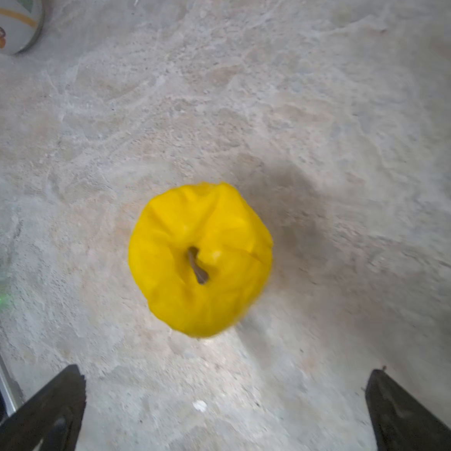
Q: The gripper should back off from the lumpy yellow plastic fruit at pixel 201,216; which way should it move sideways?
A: right
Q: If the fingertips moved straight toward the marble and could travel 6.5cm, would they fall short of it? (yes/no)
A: yes
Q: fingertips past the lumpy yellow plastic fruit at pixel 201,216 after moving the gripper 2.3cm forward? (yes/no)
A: no
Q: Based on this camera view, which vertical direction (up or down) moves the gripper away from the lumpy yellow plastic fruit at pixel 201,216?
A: down
